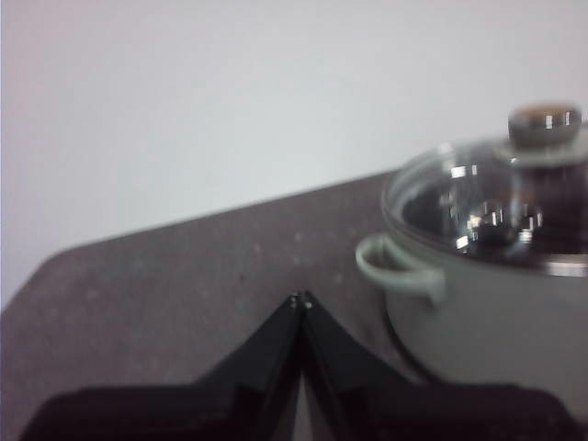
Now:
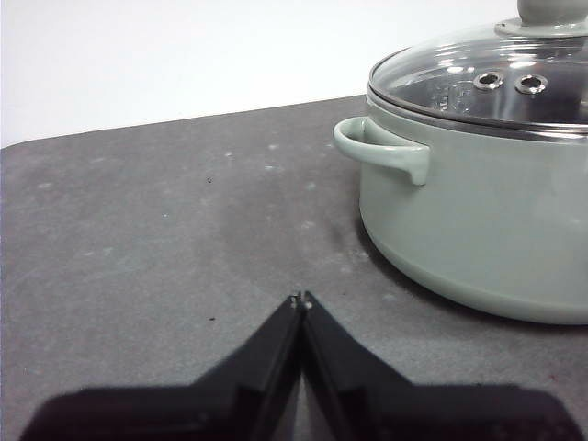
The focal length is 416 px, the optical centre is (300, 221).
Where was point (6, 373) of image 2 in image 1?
out of view
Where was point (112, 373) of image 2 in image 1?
out of view
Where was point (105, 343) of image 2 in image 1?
out of view
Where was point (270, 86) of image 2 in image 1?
[291, 175]
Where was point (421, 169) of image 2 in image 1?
[438, 290]
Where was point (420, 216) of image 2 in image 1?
[443, 329]
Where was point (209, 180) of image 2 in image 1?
[241, 278]
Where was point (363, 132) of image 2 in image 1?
[381, 248]
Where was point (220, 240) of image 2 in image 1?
hidden
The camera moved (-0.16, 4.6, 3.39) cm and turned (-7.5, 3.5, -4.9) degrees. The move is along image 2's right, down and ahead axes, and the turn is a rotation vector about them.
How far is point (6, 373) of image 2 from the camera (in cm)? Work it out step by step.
Same point in image 1: out of view, so can't triangulate
Depth: about 28.1 cm
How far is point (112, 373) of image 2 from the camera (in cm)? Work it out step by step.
Same point in image 1: out of view, so can't triangulate
Depth: about 27.4 cm
